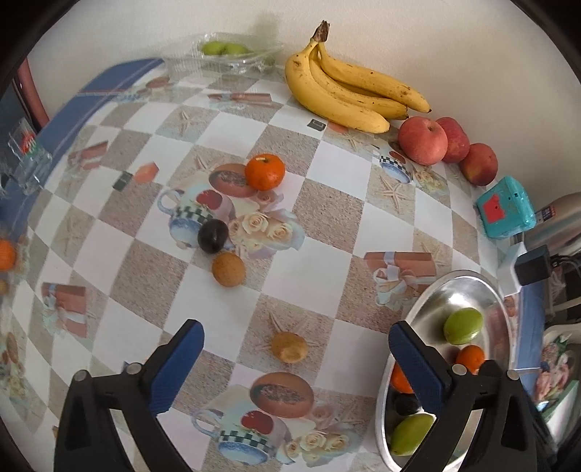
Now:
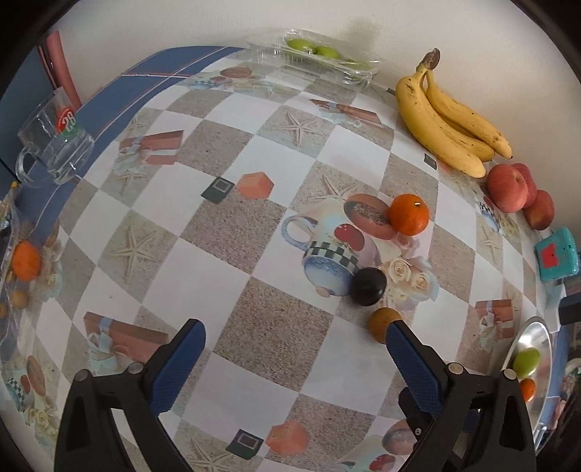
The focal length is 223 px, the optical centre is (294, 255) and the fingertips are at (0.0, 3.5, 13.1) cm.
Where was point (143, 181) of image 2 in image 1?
[79, 183]
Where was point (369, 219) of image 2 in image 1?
[230, 183]
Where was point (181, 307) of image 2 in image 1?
[93, 267]
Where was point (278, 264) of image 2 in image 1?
[152, 227]
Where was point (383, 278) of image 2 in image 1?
[223, 227]
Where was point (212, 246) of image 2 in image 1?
[114, 221]
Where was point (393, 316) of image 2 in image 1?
[227, 260]
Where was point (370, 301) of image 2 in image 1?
[211, 248]
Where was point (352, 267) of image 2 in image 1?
[205, 223]
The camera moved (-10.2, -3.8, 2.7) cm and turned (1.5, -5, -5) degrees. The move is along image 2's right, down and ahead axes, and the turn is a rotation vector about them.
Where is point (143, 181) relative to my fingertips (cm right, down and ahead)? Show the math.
Same point in image 1: (79, 183)
Lens distortion: too large to triangulate
Depth by eye ≈ 16.8 cm
Right of the camera ≈ -14.4 cm
Down from the camera ≈ -7.1 cm
From the fingertips = (right, down, depth) - fingertips = (-14.4, -7.1, 16.8) - (0.0, 3.5, 13.1) = (-14.4, -10.6, 3.7) cm
Is that point where the fingertips would close? no
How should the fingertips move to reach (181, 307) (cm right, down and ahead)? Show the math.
Same point in image 1: (93, 267)
Lens distortion: too large to triangulate
Depth by eye ≈ 14.0 cm
Right of the camera ≈ -7.9 cm
Down from the camera ≈ 3.7 cm
From the fingertips = (right, down, depth) - fingertips = (-7.9, 3.7, 14.0) - (0.0, 3.5, 13.1) = (-7.9, 0.2, 0.9) cm
Is that point where the fingertips would close? no
